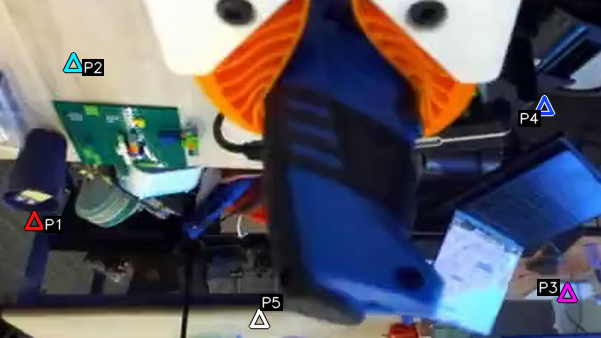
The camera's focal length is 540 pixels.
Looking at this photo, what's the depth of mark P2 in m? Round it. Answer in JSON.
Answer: {"value_m": 0.7}
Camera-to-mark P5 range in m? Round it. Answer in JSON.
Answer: {"value_m": 2.1}
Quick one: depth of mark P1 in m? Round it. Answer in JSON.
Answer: {"value_m": 3.2}
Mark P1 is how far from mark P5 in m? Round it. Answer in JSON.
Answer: {"value_m": 1.7}
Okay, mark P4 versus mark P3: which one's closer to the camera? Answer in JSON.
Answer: {"value": "mark P3"}
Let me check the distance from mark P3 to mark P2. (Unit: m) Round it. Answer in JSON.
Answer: {"value_m": 1.8}
